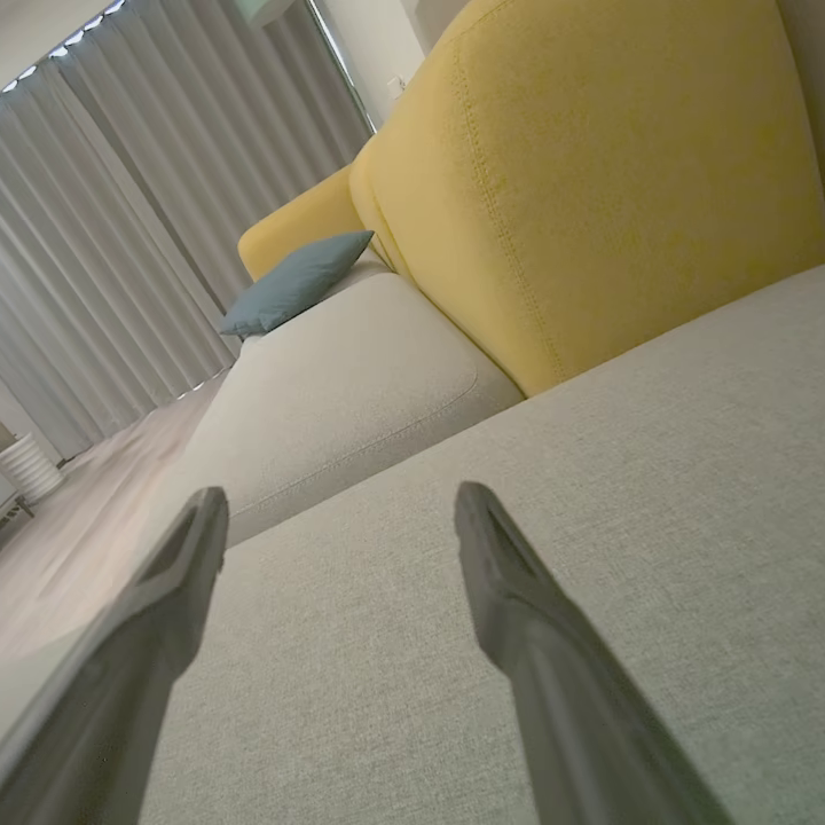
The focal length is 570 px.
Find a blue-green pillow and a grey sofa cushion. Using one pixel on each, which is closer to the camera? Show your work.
Blue-green pillow: at (314, 267), depth ≈ 172.5 cm
Grey sofa cushion: at (783, 488), depth ≈ 25.0 cm
Comparison: 25.0 < 172.5
Closer to the camera: grey sofa cushion
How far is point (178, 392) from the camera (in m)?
3.971
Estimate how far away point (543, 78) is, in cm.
46.2
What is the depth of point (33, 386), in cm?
397.2
